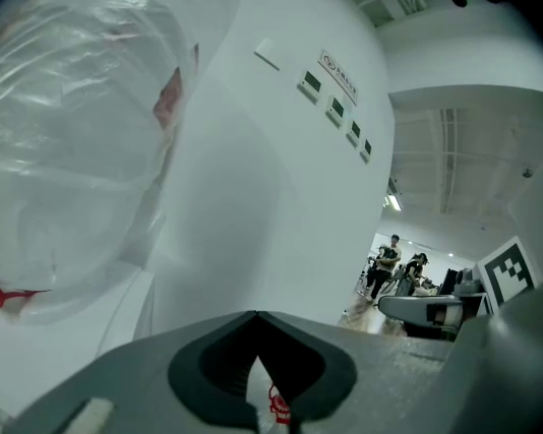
**What distance is the surface at column 132, row 236 from the camera at?**
I'd say 20.5 centimetres.

**How far does the surface at column 234, row 144 lie from the point of view of this shot?**
Roughly 30.8 centimetres from the viewpoint.

**Give me the range from the camera to the surface at column 382, row 193.**
Somewhere near 76.4 centimetres.

**Estimate depth: the surface at column 274, row 232.**
Maybe 40.0 centimetres.

**Judging by depth only, is the surface at column 297, row 166 nearer to the viewer than the surface at column 337, row 289? Reply YES or NO.**
YES

